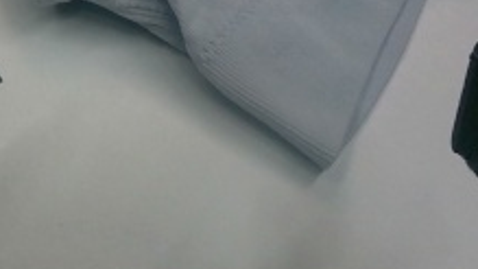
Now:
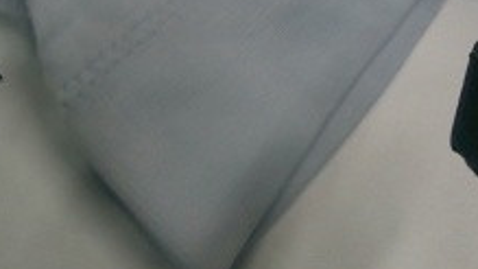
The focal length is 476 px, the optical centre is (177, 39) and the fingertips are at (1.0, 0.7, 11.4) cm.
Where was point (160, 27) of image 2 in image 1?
[254, 10]
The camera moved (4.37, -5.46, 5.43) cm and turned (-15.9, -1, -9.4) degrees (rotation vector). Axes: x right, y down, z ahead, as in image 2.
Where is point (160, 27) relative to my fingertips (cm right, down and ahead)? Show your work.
Same point in image 1: (254, 10)
Lens distortion: small
Corrected for the turn = (254, 10) rotated by (15.9, 1, 9.4) degrees = (282, -113)
Parallax in y = -113 − 27 = -140 px
Pixels from centre = -113 − 39 = -152 px
Depth = (focal length × move down − pixels from centre × move ahead) / parallax = (476 × (-5.46) − (-152) × 5.43) / (-140) = (-2598.96 − (-825.36)) / (-140) = -1773.6 / (-140) = 12.7 cm
Right of the camera = (x − centre x) × depth / focal length = (160 − 177) × 12.7 / 476 = -0.5 cm
Down from the camera = (y − centre y) × depth / focal length = (27 − 39) × 12.7 / 476 = -0.3 cm
Offset = (right, down, depth) − fingertips = (-0.5, -0.3, 12.7) − (1.0, 0.7, 11.4) = (-1.5, -1.0, 1.3) cm
Would the fingertips close on that exact spot? no
